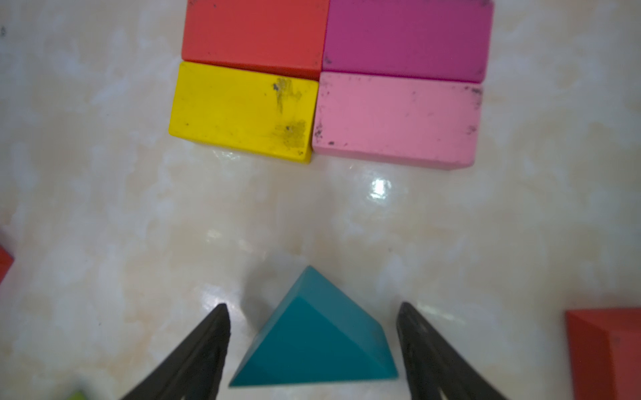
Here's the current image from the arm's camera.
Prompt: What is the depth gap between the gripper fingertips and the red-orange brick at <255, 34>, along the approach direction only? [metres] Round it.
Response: 0.05 metres

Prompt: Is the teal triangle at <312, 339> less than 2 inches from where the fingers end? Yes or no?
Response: Yes

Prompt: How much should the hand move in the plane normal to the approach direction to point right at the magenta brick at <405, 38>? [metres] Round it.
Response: 0.03 metres right and 0.10 metres up

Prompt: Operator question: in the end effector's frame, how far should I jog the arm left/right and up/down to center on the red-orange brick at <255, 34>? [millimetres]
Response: 25 millimetres left and 101 millimetres up

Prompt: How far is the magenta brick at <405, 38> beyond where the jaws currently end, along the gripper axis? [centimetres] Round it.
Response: 4 centimetres

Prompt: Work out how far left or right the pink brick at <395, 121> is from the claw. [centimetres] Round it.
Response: 3 centimetres right

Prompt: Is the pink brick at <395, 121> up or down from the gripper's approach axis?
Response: Up

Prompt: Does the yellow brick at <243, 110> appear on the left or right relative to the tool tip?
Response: Left

